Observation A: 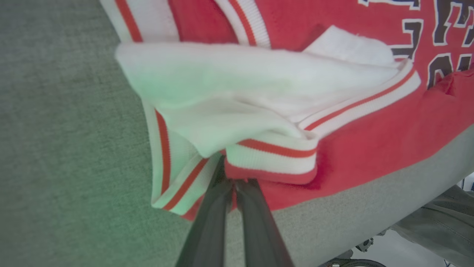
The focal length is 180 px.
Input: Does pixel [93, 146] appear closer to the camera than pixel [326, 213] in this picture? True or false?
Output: True.
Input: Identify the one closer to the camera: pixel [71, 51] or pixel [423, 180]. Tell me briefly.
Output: Looks like pixel [71, 51].
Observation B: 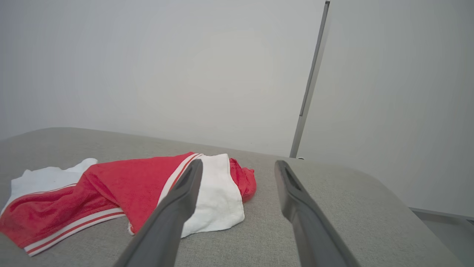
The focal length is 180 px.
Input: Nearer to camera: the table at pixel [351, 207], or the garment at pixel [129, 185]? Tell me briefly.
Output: the garment
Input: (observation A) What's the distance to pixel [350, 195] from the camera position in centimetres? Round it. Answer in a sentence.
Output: I'd say 15 centimetres.
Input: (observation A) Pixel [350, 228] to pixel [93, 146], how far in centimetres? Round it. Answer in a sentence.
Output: My estimate is 22 centimetres.
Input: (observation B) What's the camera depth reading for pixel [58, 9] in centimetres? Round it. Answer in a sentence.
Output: The depth is 65 centimetres.
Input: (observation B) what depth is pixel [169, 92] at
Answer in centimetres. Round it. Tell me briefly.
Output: 74 centimetres, roughly.
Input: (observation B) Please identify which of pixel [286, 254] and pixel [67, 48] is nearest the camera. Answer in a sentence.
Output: The nearer one is pixel [286, 254].
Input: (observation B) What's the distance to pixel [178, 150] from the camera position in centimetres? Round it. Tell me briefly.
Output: Close to 47 centimetres.
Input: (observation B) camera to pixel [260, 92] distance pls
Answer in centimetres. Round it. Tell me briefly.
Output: 71 centimetres.
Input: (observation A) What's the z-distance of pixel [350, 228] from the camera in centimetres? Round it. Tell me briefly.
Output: Maybe 17 centimetres.
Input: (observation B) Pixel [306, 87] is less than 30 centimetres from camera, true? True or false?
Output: False.
